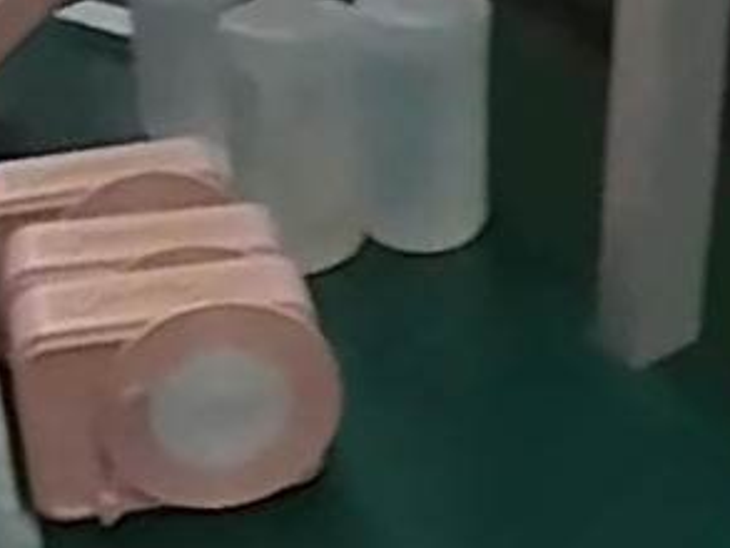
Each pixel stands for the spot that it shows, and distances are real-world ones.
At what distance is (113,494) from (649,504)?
27.5cm

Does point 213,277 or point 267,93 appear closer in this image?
point 213,277

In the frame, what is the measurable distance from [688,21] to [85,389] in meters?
0.312

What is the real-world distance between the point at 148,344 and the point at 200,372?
2.5 centimetres

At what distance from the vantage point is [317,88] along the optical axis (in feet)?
2.637

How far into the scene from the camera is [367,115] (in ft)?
2.706

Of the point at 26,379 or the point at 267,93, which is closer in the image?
the point at 26,379

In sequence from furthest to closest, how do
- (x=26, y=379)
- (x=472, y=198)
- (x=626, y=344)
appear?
(x=472, y=198)
(x=626, y=344)
(x=26, y=379)

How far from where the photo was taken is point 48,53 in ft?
3.562

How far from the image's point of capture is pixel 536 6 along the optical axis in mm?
1556

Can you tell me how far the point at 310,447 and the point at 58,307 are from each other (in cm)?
12.5

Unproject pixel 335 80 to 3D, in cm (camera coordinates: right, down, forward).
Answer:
(-1.6, -10.2, 80.6)

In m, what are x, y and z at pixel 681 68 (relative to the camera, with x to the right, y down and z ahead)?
(0.145, -0.094, 0.701)

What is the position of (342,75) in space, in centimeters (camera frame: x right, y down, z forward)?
(-1.2, -10.4, 80.5)

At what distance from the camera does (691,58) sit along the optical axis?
700 mm

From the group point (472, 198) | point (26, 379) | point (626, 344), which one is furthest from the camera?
point (472, 198)

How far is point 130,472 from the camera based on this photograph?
646mm

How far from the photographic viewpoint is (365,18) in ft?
2.669

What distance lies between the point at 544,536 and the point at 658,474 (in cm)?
6.6

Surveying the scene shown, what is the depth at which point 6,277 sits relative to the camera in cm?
67.6

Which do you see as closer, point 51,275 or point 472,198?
point 51,275

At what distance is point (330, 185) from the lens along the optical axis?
0.837 metres

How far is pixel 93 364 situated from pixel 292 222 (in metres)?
0.235
